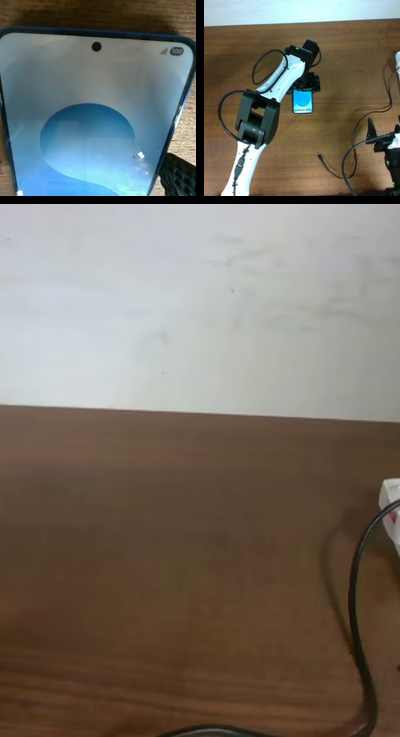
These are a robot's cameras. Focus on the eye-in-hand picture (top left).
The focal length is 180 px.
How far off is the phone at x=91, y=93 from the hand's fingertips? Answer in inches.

1.7 inches

